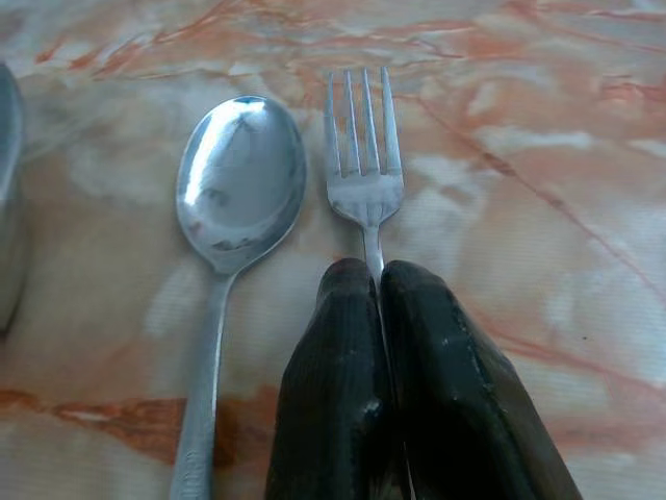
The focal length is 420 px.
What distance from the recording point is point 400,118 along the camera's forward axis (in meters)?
0.155

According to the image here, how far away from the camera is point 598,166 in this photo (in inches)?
5.26

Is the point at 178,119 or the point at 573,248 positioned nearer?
the point at 573,248

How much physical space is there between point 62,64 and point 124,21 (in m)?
0.043

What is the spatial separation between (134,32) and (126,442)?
20.3cm

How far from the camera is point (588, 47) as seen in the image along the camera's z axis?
0.172m

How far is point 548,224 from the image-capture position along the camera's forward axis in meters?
0.122

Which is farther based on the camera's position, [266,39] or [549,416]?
[266,39]

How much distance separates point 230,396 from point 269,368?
0.43 inches

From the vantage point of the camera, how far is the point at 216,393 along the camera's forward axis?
0.334ft

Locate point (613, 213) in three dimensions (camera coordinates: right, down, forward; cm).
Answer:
(8.3, -1.0, 12.2)

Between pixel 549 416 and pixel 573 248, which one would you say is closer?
pixel 549 416

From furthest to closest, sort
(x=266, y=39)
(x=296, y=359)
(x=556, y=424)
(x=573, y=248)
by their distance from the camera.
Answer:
(x=266, y=39)
(x=573, y=248)
(x=556, y=424)
(x=296, y=359)

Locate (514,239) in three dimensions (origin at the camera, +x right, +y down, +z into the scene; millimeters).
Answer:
(53, -3, 120)

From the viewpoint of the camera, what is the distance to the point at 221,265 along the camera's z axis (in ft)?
0.397

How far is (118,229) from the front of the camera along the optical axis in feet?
0.443

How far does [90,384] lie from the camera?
106 mm

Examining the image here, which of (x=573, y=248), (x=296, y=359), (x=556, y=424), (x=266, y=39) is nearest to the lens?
(x=296, y=359)

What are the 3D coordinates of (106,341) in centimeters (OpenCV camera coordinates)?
(-6.0, 2.5, 11.3)

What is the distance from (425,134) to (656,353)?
93mm

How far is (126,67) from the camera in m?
0.197

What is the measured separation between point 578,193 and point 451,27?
10.7 centimetres

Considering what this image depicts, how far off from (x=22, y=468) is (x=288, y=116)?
0.123 metres
